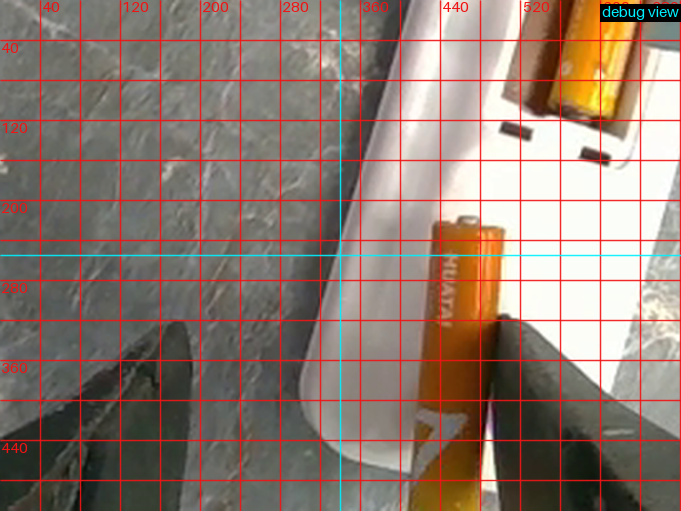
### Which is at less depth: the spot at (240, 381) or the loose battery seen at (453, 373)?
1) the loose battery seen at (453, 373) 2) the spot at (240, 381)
1) the loose battery seen at (453, 373)

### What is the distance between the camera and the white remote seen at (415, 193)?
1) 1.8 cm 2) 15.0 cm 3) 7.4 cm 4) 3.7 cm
2) 15.0 cm

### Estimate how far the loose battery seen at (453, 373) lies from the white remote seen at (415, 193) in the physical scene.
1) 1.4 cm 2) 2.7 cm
2) 2.7 cm

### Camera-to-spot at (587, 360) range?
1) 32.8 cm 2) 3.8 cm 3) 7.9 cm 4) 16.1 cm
4) 16.1 cm

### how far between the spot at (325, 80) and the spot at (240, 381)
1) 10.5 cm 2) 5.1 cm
2) 5.1 cm

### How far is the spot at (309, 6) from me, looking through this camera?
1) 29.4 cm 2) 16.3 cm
2) 16.3 cm

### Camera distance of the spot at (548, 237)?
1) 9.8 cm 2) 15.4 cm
2) 15.4 cm

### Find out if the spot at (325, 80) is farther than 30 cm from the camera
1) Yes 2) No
2) No

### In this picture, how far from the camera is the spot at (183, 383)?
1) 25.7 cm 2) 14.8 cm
2) 14.8 cm

